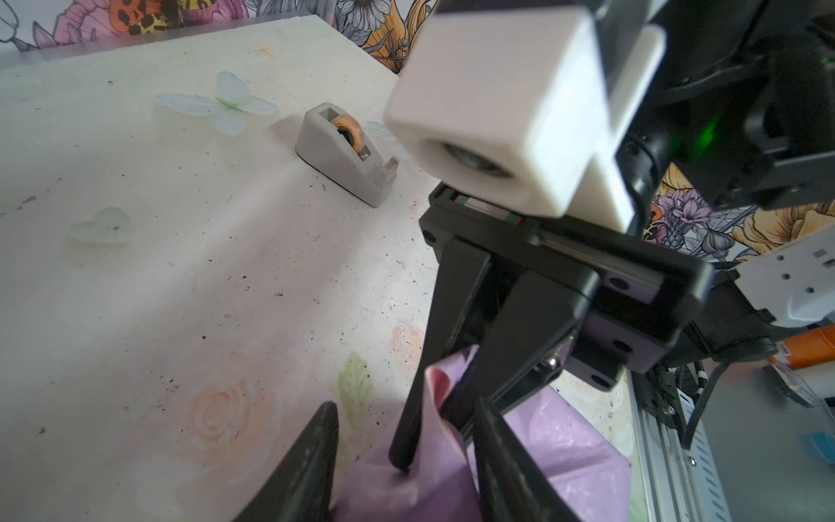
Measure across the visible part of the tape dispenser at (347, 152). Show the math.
Physical span ~ 6.6 cm
Opposite edges: (330, 178), (364, 129)
Span in the image = sqrt((364 - 330)**2 + (178 - 129)**2) = 60 px
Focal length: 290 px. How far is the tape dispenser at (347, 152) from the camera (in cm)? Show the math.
Depth = focal length * physical span / span in the image = 290 * 6.6 / 60 = 31.9 cm
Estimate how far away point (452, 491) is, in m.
0.087
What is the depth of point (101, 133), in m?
0.261
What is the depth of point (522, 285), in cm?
10.0
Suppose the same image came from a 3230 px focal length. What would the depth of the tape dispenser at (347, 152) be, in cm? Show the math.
Depth = focal length * physical span / span in the image = 3230 * 6.6 / 60 = 355.3 cm
